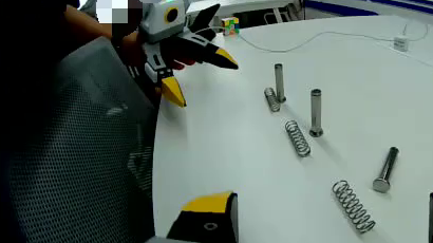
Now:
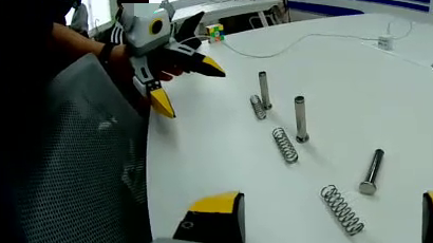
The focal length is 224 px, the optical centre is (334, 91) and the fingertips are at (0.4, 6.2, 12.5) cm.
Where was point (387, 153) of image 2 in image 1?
[401, 152]
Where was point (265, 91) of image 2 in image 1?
[280, 84]
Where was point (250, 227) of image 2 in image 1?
[256, 222]
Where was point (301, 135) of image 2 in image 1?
[315, 129]
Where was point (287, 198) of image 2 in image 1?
[297, 192]
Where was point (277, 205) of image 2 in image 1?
[286, 199]
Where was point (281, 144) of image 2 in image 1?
[294, 137]
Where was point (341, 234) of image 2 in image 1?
[351, 231]
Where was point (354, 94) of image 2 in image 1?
[369, 92]
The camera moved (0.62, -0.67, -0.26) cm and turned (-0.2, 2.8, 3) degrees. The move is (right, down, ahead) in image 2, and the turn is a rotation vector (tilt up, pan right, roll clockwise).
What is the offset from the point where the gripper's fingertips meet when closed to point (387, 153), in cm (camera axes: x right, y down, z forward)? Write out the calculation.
In image 1: (401, 152)
Lens distortion: small
Corrected for the turn = (401, 152) rotated by (0.2, -2.8, -3) degrees = (392, 147)
Shift in y = 147 − 153 = -6 px, too small to triangulate
Depth ≈ 24.6 cm
Right of the camera ≈ 6.2 cm
Down from the camera ≈ 7.2 cm
From the fingertips = (right, down, depth) − fingertips = (6.2, 7.2, 24.6) − (0.4, 6.2, 12.5) = (5.8, 1.0, 12.1) cm
Between the fingers? no
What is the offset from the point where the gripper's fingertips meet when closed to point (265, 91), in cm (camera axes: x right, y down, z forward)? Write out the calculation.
In image 1: (280, 84)
Lens distortion: small
Corrected for the turn = (280, 84) rotated by (0.2, -2.8, -3) degrees = (268, 86)
Shift in y = 86 − 91 = -5 px, too small to triangulate
Depth ≈ 31.3 cm
Right of the camera ≈ -9.9 cm
Down from the camera ≈ 0.0 cm
From the fingertips = (right, down, depth) − fingertips = (-9.9, 0.0, 31.3) − (0.4, 6.2, 12.5) = (-10.3, -6.2, 18.8) cm
Between the fingers? no
